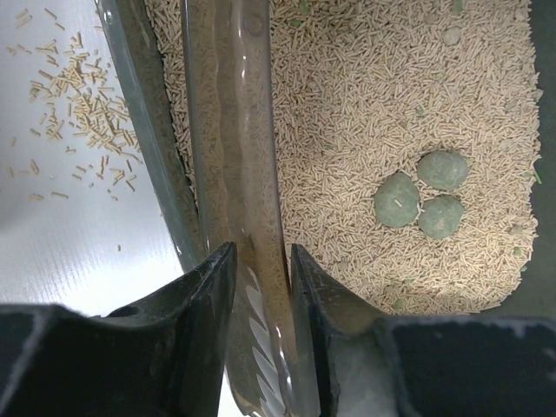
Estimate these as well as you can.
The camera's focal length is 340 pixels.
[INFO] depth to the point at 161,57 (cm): 19
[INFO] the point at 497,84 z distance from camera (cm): 21
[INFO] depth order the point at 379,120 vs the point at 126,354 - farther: point at 379,120
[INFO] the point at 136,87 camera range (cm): 15
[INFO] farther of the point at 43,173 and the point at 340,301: point at 43,173
